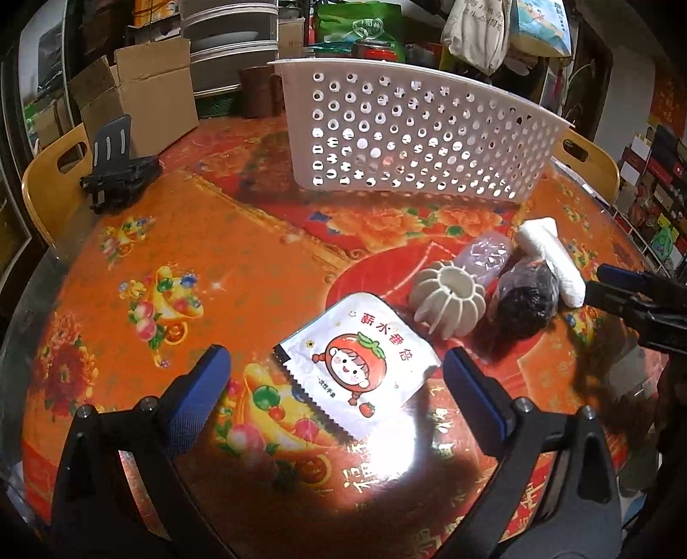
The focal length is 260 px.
<question>Quick one: depth of the surface at (357, 435) (cm)?</question>
<answer>10.0 cm</answer>
<question>camera to the surface at (422, 351) distance pls
(Unit: cm)</question>
<answer>12.7 cm</answer>
<question>Which one is closer to the lens, the surface at (218, 138) or the surface at (272, 483), in this image?</question>
<answer>The surface at (272, 483)</answer>
<question>Estimate how far from the lens the surface at (305, 279) is. (Unit: cm)</question>
<answer>17.3 cm</answer>
<question>Taking depth into account, what's the distance between the surface at (218, 138) and the surface at (434, 134) (cm)?</question>
<answer>35.0 cm</answer>
<question>How far off is the surface at (392, 290) from whoever took this picture (cm)?</question>
<answer>16.9 cm</answer>
